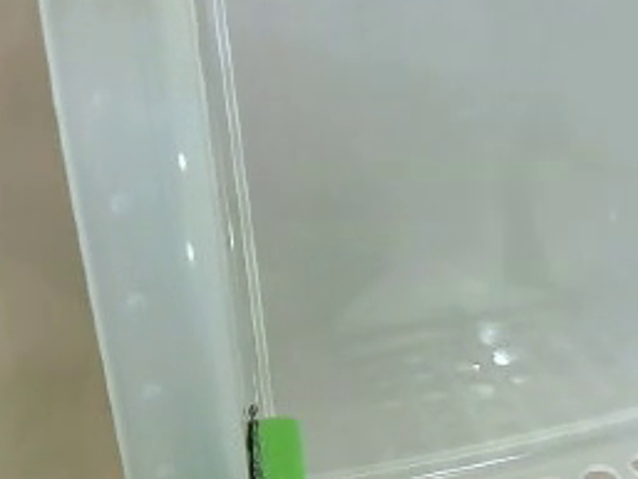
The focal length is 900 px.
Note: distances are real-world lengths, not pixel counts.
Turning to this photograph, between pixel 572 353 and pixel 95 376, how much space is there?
0.108 meters

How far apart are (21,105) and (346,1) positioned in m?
0.068

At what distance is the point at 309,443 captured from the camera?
199 mm

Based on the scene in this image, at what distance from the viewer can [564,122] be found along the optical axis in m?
0.181

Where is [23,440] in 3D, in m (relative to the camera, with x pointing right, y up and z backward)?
(-0.067, -0.047, -0.197)

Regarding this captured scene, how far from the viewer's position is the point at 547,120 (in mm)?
181

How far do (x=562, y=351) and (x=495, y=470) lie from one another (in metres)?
0.031

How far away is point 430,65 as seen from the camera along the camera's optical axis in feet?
0.574

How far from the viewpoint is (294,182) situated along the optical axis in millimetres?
178

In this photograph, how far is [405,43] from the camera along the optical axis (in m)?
0.173

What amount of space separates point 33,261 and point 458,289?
90 millimetres

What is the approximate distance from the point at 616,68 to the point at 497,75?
27 millimetres

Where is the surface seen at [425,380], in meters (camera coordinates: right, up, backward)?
(0.024, -0.031, -0.198)

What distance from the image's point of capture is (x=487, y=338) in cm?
19.6

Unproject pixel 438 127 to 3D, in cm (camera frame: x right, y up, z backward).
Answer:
(2.4, 2.2, -17.8)

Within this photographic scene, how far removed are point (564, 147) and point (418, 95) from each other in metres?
0.034

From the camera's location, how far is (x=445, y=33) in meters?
0.173

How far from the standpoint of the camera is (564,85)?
0.587 ft
